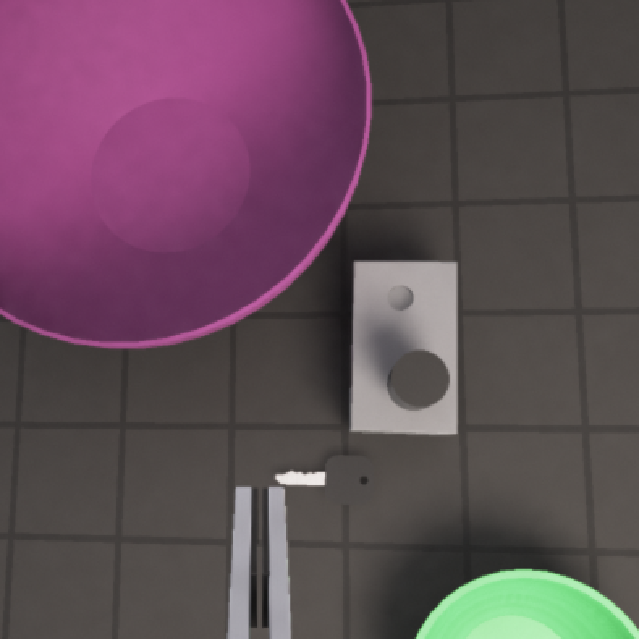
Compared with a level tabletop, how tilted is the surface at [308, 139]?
42 degrees

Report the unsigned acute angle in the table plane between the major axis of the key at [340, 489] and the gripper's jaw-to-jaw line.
1 degree

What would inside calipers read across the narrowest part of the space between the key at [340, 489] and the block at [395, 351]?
11 millimetres

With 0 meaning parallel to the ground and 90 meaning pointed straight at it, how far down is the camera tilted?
80 degrees

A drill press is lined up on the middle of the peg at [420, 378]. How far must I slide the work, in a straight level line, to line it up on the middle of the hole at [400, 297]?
40 millimetres

